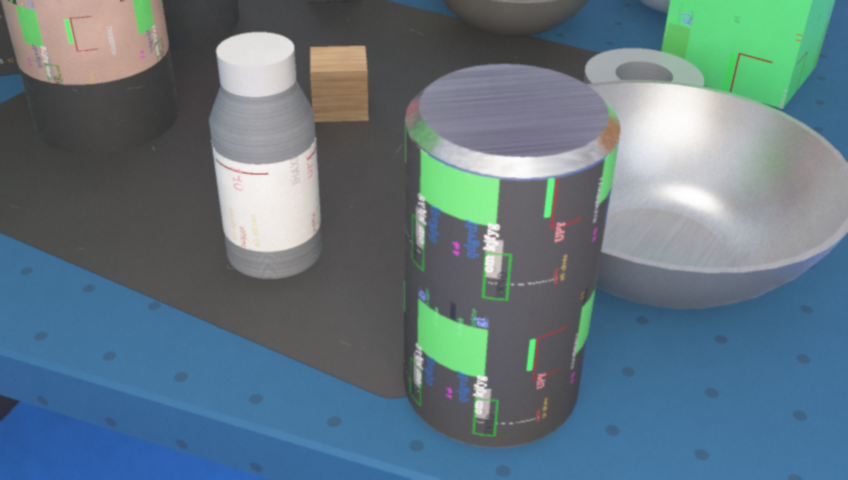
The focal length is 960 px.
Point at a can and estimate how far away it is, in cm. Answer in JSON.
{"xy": [502, 248], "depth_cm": 28.5}
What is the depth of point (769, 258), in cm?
41.6
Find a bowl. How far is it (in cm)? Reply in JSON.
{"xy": [714, 196], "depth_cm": 45.6}
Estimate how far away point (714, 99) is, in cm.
45.8
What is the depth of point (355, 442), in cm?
34.5
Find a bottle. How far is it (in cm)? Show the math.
Position in the image: (265, 158)
Opposite edges: (251, 33), (281, 277)
Size in pixels = sqrt((281 - 251)^2 + (277 - 33)^2) = 246 px
Actual size ≈ 10.4 cm
Depth = focal length * actual size / size in pixels = 960 * 10.4 / 246 = 40.6 cm
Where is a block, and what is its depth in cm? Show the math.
Position in the image: (339, 83)
Opposite edges: (338, 47), (340, 120)
Size in pixels = sqrt((340 - 338)^2 + (120 - 47)^2) = 73 px
Actual size ≈ 4.0 cm
Depth = focal length * actual size / size in pixels = 960 * 4.0 / 73 = 52.6 cm
